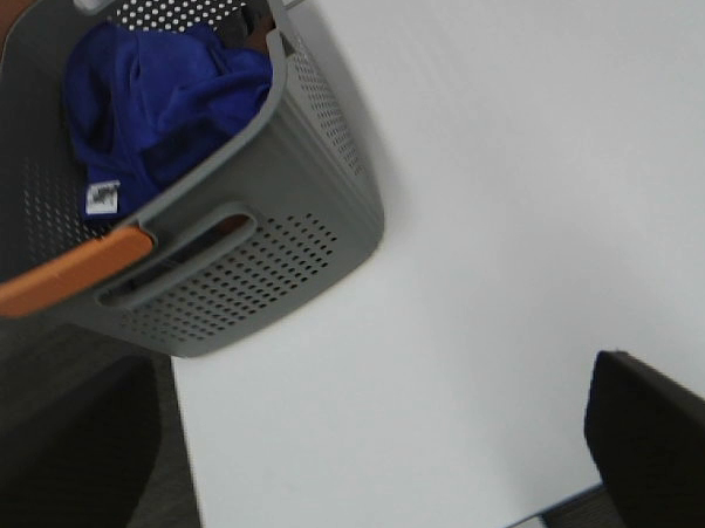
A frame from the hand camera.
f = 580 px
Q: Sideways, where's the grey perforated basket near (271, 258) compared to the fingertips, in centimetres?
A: Left: 7.0 centimetres
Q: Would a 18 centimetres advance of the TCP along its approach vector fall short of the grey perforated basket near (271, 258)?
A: Yes
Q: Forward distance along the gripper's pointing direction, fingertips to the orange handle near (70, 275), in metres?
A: 0.217 metres
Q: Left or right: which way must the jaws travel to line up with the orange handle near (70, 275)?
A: Left
